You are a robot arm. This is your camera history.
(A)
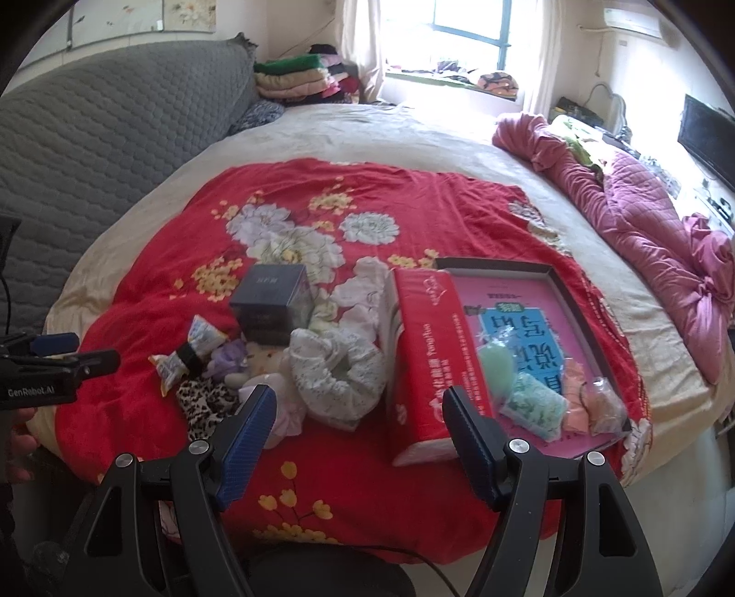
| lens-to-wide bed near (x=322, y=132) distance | 0.934 m. |
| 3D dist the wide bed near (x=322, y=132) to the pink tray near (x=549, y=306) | 0.996 m. |
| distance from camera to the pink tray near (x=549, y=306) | 0.377 m. |
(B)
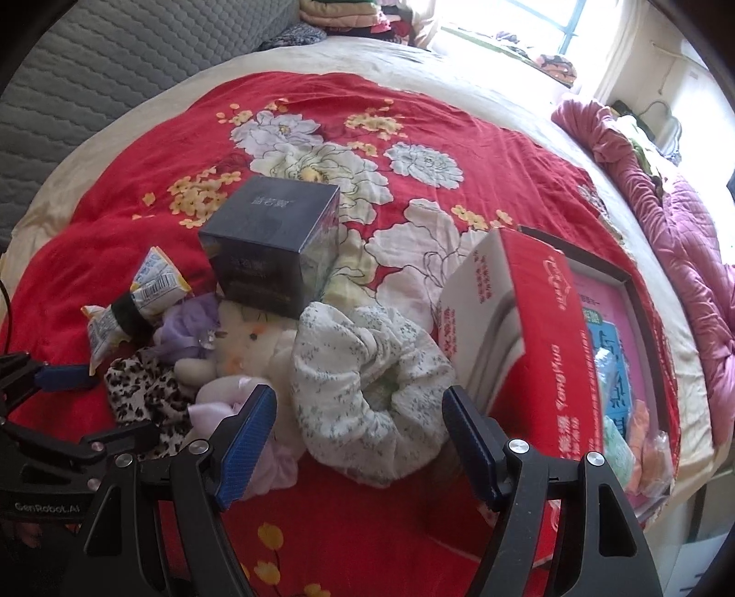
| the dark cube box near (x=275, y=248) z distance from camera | 0.150 m. |
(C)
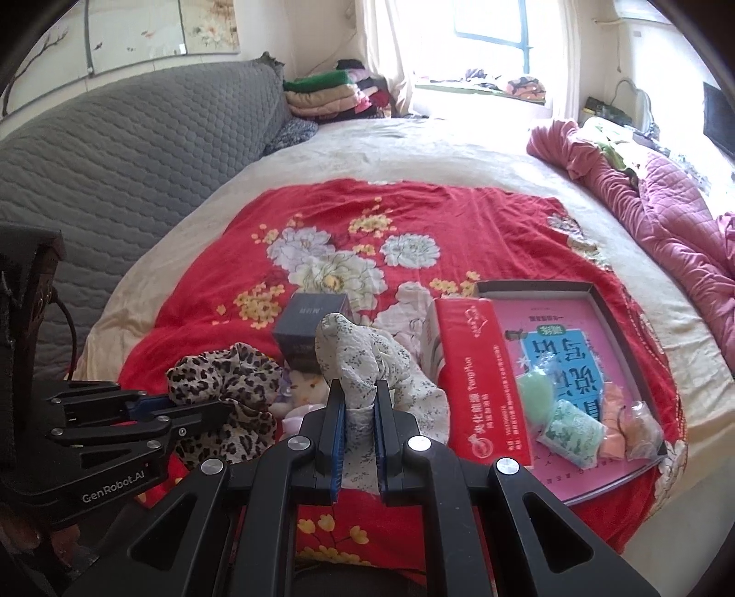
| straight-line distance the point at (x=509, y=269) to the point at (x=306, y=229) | 0.412 m. |
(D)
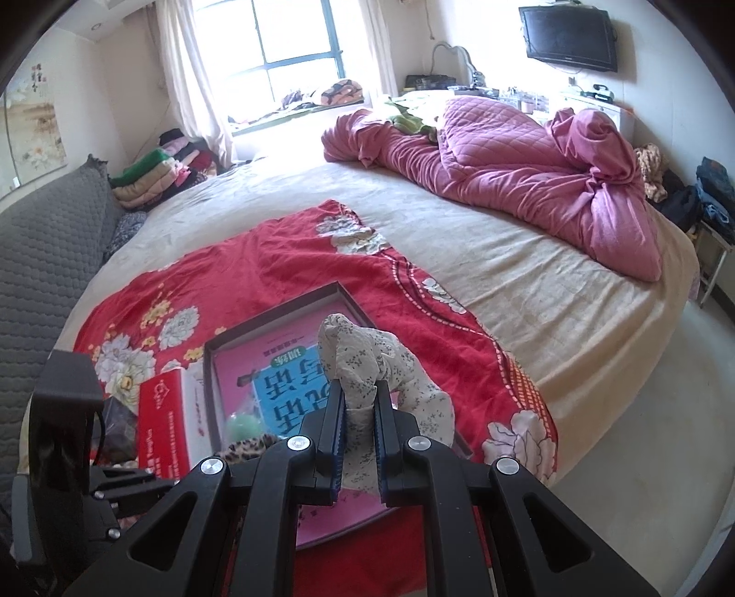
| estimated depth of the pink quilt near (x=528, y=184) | 0.485 m. |
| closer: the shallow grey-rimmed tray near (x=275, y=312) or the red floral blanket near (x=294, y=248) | The shallow grey-rimmed tray. |
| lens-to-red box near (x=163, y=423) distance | 0.220 m. |
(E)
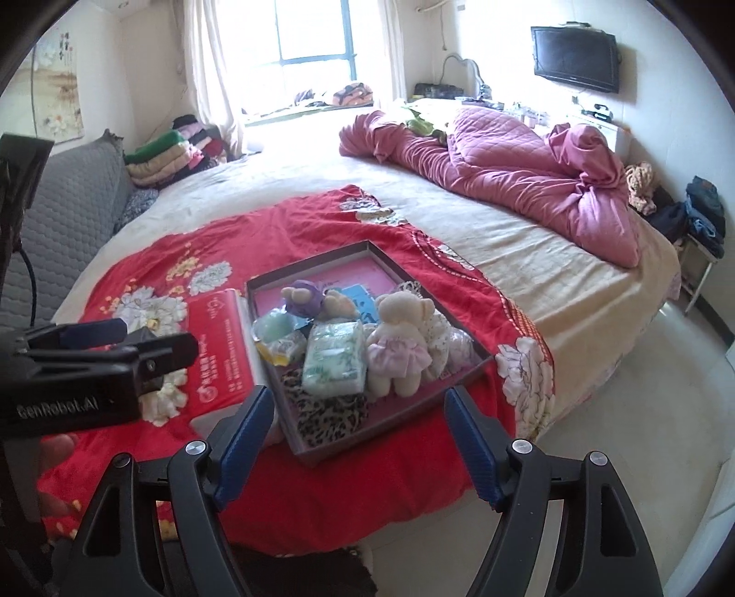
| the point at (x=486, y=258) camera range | 0.472 m. |
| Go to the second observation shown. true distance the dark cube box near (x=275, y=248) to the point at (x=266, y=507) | 0.148 m. |
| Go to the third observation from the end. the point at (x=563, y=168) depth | 0.795 m. |
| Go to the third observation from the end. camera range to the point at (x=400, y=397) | 0.134 m. |
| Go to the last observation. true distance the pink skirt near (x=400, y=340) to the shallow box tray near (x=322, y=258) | 0.264 m. |
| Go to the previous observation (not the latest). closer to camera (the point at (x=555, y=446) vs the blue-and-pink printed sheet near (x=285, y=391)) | The point at (x=555, y=446). |
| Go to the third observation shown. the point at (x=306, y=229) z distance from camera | 0.583 m. |
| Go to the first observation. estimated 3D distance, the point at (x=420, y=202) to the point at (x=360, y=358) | 0.424 m. |
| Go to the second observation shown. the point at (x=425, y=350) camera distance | 0.160 m. |
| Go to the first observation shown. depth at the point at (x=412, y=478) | 0.230 m. |
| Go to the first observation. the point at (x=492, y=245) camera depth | 0.467 m. |
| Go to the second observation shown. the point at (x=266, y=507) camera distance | 0.127 m. |
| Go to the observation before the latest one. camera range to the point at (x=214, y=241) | 0.724 m. |
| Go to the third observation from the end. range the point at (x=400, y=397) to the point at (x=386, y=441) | 0.057 m. |
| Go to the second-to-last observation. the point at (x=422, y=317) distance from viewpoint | 0.372 m. |
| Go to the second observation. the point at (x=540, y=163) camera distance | 0.396 m. |
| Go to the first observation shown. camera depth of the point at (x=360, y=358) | 0.272 m. |
